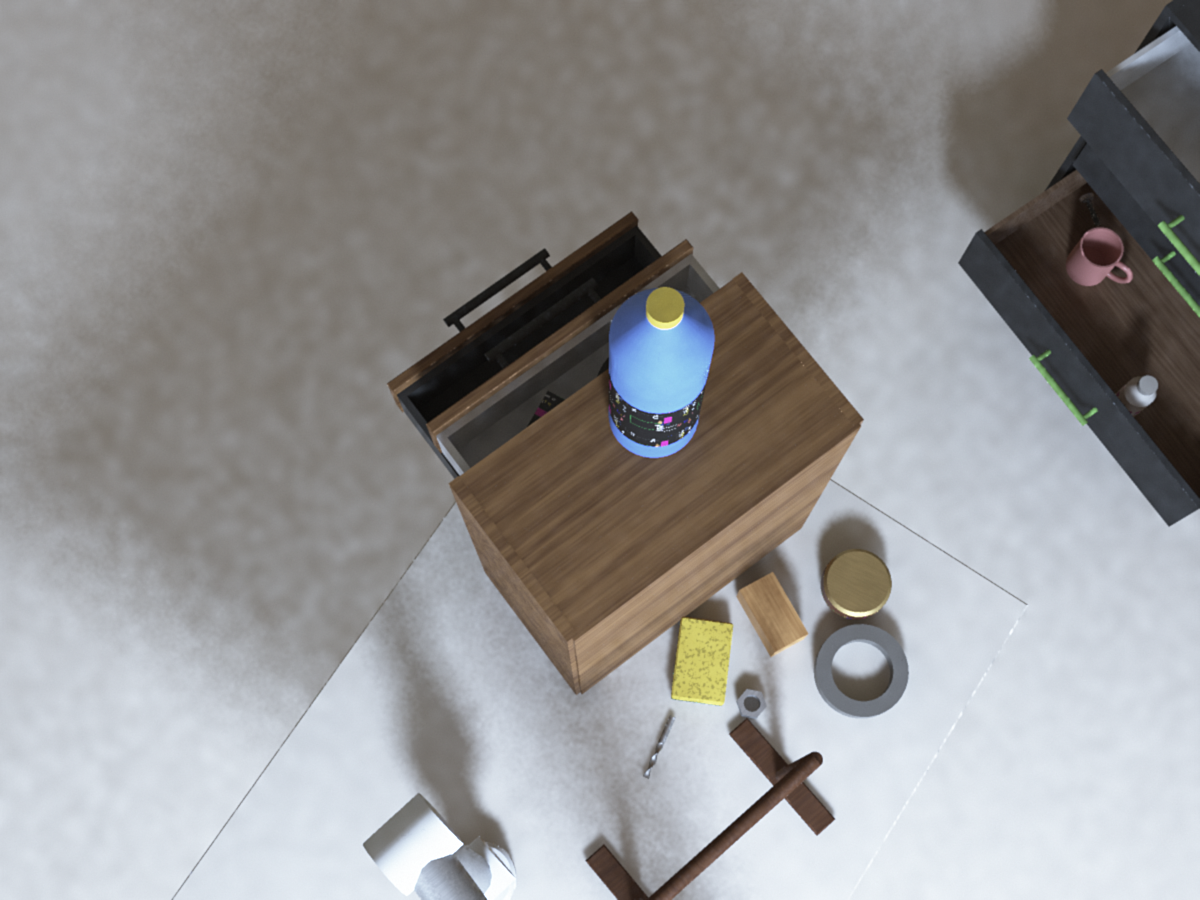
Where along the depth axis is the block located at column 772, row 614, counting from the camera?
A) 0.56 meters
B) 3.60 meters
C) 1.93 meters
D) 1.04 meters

C)

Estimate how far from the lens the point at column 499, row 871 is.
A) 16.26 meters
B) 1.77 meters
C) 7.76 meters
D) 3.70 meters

B)

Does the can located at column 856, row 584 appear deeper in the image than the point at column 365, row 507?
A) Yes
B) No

B)

